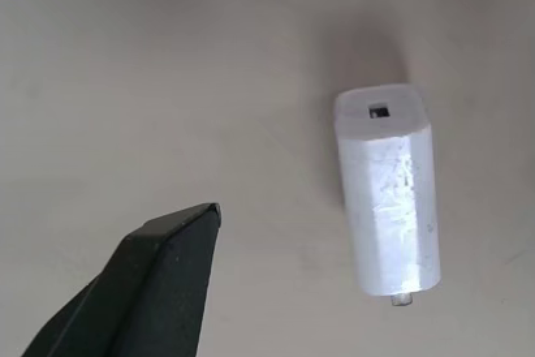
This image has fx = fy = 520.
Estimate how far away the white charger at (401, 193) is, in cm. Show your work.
Actual size ≈ 2.4 cm
Edges: (345, 202), (435, 189)
Size in the image = √((435 - 345)² + (202 - 189)²) = 91 px
Depth = focal length × actual size / size in the image = 520 × 2.4 / 91 = 13.7 cm
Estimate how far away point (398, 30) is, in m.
0.143
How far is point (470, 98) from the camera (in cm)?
15.3
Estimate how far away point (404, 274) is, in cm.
14.5
